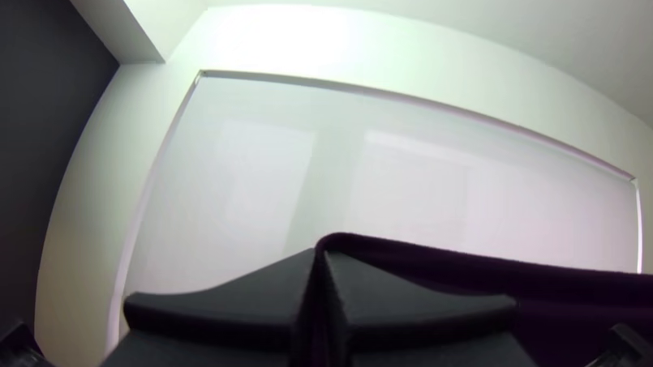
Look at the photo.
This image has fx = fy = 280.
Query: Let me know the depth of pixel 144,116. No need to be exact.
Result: 89 cm
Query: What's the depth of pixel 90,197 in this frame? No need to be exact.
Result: 78 cm
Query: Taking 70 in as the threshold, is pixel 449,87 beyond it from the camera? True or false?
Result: false
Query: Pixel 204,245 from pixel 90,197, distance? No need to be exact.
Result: 58 cm
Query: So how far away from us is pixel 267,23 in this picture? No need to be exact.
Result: 100 cm
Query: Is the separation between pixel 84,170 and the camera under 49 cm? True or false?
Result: false
